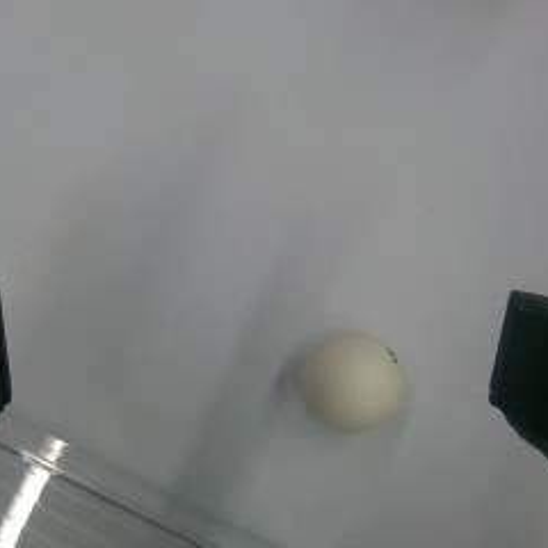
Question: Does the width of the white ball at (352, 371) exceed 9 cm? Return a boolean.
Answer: False

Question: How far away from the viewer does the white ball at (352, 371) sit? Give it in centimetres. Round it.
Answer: 19 cm.

